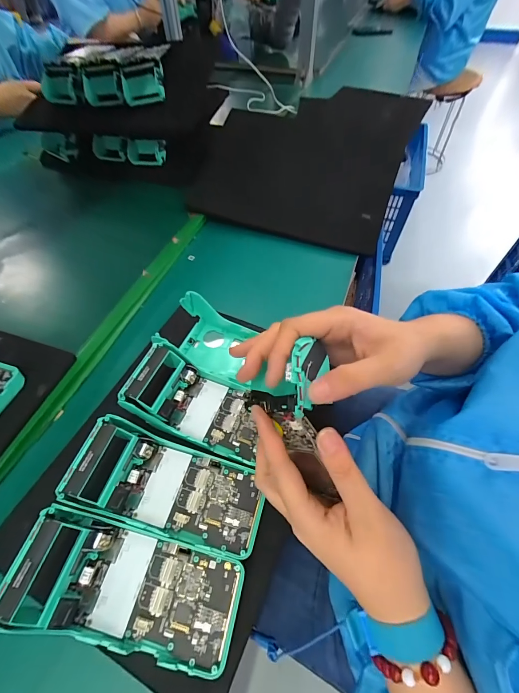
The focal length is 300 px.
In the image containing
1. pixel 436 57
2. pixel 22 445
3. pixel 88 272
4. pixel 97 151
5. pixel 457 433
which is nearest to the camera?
pixel 457 433

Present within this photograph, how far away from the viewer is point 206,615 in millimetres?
241

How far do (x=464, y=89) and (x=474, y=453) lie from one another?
2.463m

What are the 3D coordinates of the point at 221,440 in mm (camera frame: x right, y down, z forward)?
(-39, 98, 320)

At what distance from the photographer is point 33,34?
0.923 m

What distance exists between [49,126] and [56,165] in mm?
86

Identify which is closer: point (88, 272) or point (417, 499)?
point (417, 499)

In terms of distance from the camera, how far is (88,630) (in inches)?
9.27

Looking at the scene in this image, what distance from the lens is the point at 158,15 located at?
1.023 m

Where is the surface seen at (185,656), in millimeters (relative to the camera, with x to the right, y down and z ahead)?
(-56, 235, 231)

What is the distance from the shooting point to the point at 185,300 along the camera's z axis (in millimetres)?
386

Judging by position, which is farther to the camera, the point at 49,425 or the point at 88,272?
the point at 88,272

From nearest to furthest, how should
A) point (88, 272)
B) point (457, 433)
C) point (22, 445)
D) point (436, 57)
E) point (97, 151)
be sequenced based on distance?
point (457, 433)
point (22, 445)
point (97, 151)
point (88, 272)
point (436, 57)

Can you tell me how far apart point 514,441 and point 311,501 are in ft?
0.453

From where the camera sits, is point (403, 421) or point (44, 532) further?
point (403, 421)

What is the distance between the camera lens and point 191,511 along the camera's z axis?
0.283 metres

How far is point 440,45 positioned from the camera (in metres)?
1.537

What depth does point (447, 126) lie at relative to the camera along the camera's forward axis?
195.6 centimetres

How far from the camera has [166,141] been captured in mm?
592

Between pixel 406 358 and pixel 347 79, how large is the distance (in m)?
1.682

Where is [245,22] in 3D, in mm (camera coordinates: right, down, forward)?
(-46, -1063, 1000)

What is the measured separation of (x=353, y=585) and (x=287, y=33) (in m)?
1.415

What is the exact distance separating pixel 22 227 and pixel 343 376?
113.3 centimetres
